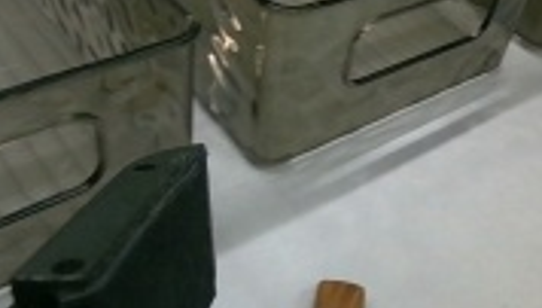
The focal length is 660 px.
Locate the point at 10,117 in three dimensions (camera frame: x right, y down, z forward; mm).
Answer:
(-64, -9, 179)

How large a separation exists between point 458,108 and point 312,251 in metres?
0.11

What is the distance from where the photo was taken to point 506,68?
32.6cm

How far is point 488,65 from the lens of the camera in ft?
1.03

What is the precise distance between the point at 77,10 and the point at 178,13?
0.09 m

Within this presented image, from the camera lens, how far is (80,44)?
11.72 inches

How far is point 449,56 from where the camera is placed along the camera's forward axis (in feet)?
0.93

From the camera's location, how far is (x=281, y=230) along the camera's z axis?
0.25 m

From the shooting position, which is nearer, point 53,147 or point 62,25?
point 53,147

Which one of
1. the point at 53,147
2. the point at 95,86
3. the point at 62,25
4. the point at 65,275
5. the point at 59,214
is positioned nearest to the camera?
the point at 65,275

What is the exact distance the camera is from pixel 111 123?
20.1 centimetres

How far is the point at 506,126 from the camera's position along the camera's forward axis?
0.970 feet

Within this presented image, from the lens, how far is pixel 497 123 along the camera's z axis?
0.30 meters

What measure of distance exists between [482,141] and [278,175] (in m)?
0.10

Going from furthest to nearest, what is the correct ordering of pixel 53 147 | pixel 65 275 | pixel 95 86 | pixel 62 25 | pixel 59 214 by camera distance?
pixel 62 25
pixel 53 147
pixel 59 214
pixel 95 86
pixel 65 275

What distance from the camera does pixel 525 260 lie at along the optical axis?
0.24 m

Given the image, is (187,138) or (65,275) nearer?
(65,275)

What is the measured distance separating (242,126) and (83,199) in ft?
0.23

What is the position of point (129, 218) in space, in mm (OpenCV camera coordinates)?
(-15, 7, 78)

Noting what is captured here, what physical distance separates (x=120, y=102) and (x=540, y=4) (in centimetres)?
23.0

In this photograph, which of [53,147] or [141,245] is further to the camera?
[53,147]

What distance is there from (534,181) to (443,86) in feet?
0.20

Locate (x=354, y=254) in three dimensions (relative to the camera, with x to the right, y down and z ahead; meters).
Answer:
(0.031, 0.037, 0.241)
